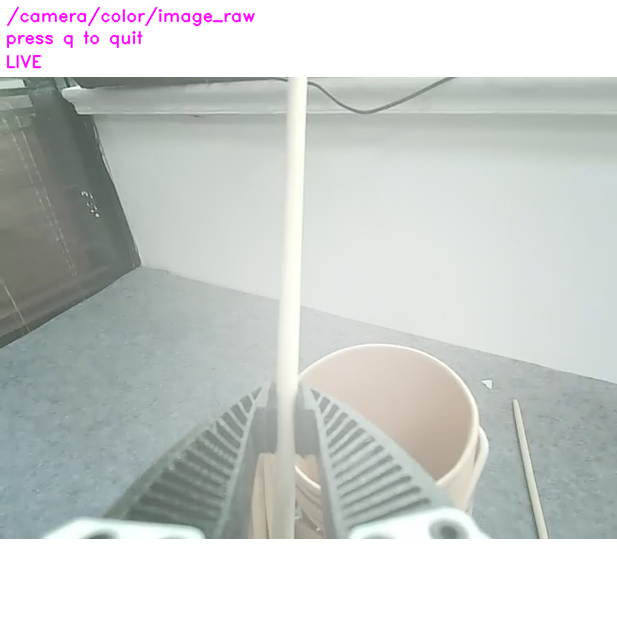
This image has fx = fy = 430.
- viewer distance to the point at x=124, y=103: 505 mm
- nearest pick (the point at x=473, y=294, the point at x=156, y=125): the point at x=473, y=294
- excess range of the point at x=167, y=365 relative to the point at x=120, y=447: 103 mm
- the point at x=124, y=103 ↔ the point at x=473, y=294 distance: 445 mm
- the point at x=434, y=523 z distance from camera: 73 mm
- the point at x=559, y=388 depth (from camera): 413 mm
